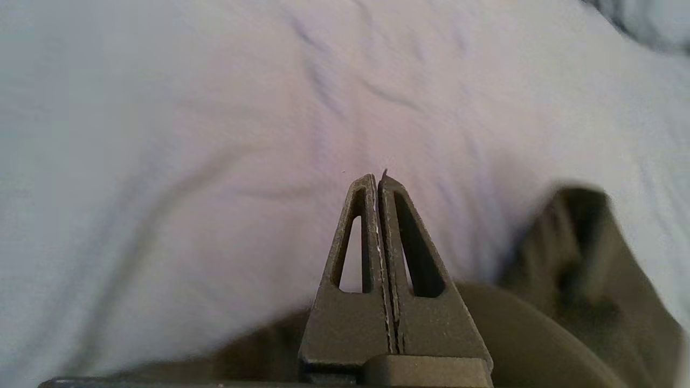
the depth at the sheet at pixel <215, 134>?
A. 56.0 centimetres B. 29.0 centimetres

B

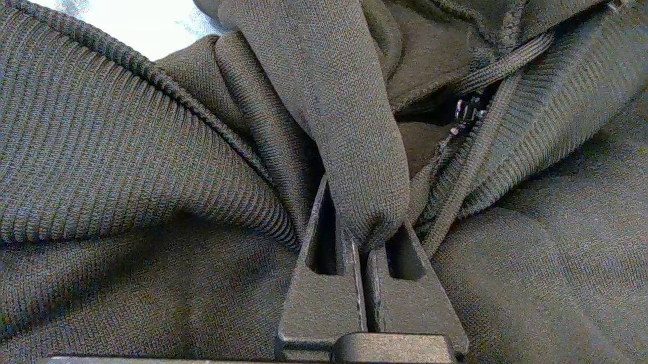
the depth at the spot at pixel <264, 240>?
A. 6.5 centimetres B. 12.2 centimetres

B

